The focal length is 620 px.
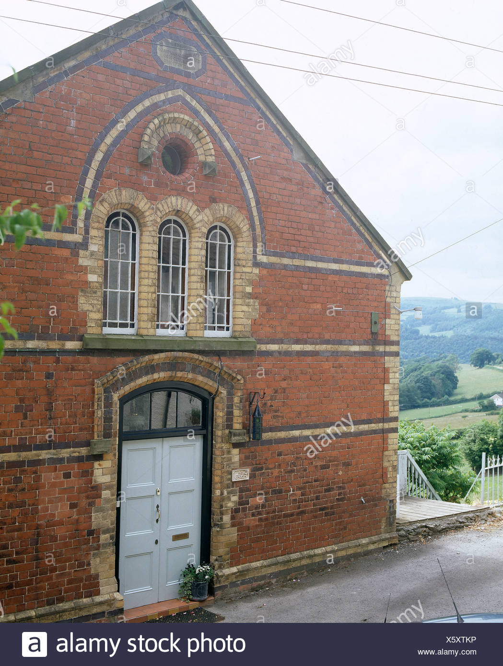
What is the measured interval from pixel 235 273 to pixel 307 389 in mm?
2488

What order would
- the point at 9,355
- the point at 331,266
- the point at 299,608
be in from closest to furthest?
the point at 9,355
the point at 299,608
the point at 331,266

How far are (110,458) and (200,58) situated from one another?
6.29 metres

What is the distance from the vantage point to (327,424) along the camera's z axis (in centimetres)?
1126

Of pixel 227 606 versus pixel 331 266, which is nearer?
pixel 227 606

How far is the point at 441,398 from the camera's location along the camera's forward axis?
63031 mm

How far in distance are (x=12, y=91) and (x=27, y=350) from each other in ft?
10.9

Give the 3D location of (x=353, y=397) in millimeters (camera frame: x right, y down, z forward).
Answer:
(1925, 1231, 11664)

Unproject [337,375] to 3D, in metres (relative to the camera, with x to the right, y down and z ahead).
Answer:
(1.59, 0.80, 11.42)

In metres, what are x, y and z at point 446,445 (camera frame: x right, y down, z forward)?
(6.11, 3.54, 19.30)

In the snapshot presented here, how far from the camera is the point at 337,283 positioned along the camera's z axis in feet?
37.6

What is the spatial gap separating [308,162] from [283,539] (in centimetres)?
669

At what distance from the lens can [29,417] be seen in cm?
793

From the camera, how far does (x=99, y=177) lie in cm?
862

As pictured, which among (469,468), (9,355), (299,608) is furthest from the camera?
(469,468)

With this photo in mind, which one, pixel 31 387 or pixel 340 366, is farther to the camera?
pixel 340 366

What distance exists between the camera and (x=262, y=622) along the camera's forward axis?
884 cm

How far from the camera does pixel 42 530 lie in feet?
26.3

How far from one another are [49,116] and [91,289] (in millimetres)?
2352

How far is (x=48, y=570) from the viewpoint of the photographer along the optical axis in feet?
26.4

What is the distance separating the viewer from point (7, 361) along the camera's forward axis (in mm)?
7797

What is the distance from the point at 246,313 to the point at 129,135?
3294 mm

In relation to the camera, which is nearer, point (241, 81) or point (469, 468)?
point (241, 81)
